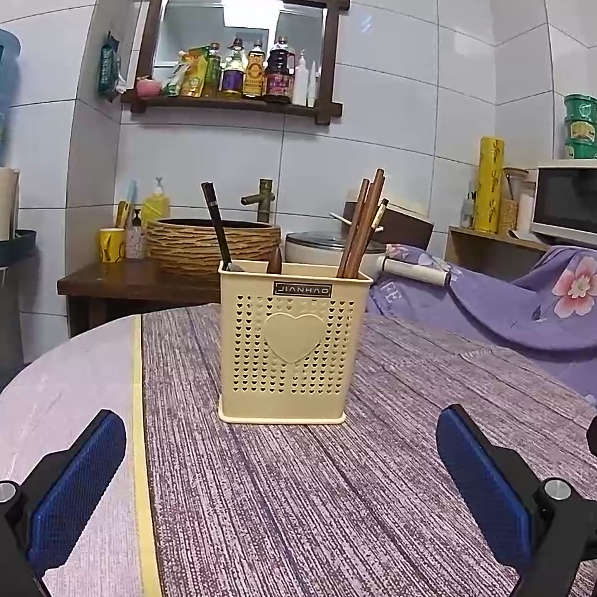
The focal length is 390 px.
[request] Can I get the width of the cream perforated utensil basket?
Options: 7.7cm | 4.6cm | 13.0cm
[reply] 13.0cm
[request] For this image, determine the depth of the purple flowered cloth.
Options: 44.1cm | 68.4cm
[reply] 68.4cm
